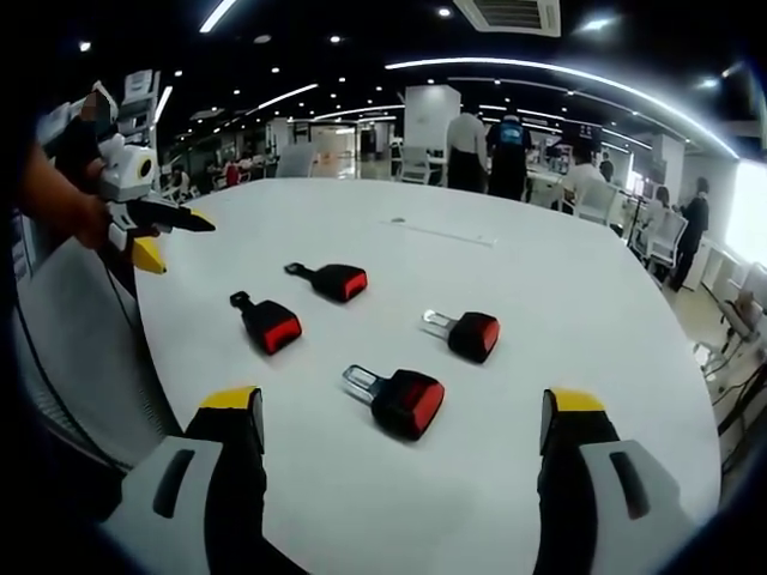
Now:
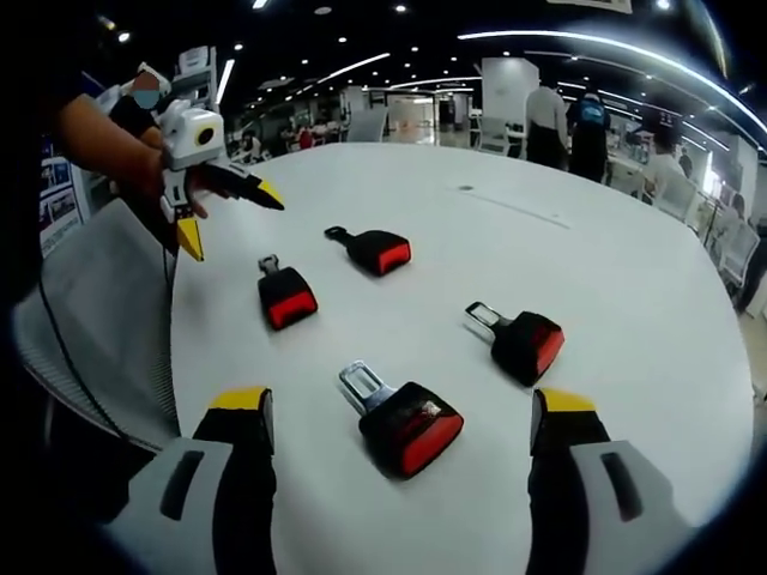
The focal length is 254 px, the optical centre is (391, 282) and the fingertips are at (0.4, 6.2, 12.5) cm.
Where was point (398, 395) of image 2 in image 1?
[393, 380]
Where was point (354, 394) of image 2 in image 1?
[358, 387]
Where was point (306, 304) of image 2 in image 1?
[293, 329]
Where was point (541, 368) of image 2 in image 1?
[487, 349]
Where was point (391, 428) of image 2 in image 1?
[398, 401]
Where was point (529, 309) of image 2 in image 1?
[469, 310]
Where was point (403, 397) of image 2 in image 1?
[398, 380]
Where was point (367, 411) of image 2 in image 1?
[373, 396]
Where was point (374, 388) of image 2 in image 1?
[372, 380]
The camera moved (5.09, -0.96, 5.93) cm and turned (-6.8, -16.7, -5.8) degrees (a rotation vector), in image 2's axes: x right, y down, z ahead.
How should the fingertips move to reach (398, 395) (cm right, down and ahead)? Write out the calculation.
Same point in image 1: (393, 380)
Lens distortion: small
With the camera's turn undone = (393, 380) rotated by (6.8, 16.7, 5.8) degrees = (459, 353)
Disparity in x = 459 - 398 = 61 px
Pixels from centre = 459 - 391 = 68 px
Depth = (focal length * move right - pixels from centre * move ahead) / disparity = (254 * 5.09 - 68 * 5.93) / 61 = (1292.86 - 403.24) / 61 = 889.62 / 61 = 14.6 cm
Right of the camera ~ 0.4 cm
Down from the camera ~ 7.0 cm
Offset = (right, down, depth) - fingertips = (0.4, 7.0, 14.6) - (0.4, 6.2, 12.5) = (0.0, 0.8, 2.1) cm
Would the fingertips close on that exact spot? no
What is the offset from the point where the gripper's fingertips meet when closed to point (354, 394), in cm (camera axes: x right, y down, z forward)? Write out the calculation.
Same point in image 1: (358, 387)
Lens distortion: small
With the camera's turn undone = (358, 387) rotated by (6.8, 16.7, 5.8) degrees = (424, 353)
Disparity in x = 424 - 354 = 70 px
Pixels from centre = 424 - 391 = 33 px
Depth = (focal length * move right - pixels from centre * move ahead) / disparity = (254 * 5.09 - 33 * 5.93) / 70 = (1292.86 - 195.69) / 70 = 1097.17 / 70 = 15.7 cm
Right of the camera ~ -2.5 cm
Down from the camera ~ 7.5 cm
Offset = (right, down, depth) - fingertips = (-2.5, 7.5, 15.7) - (0.4, 6.2, 12.5) = (-2.9, 1.3, 3.2) cm
Would the fingertips close on that exact spot? no
